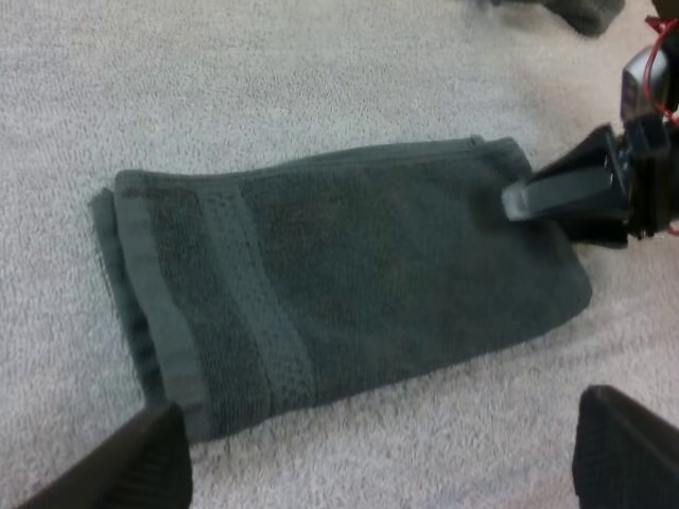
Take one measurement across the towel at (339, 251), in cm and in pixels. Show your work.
Physical size ≈ 14.2 cm
Opposite edges: (310, 157), (381, 385)
Size in the image = √((381 − 310)² + (385 − 157)²) = 239 px
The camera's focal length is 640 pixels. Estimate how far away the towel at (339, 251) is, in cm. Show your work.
Depth = focal length × physical size / size in the image = 640 × 14.2 / 239 = 38.0 cm
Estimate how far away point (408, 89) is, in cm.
45.0
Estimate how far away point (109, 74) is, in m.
0.354
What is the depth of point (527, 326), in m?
0.407
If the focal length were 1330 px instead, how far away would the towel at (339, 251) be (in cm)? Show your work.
Depth = focal length × physical size / size in the image = 1330 × 14.2 / 239 = 79.0 cm
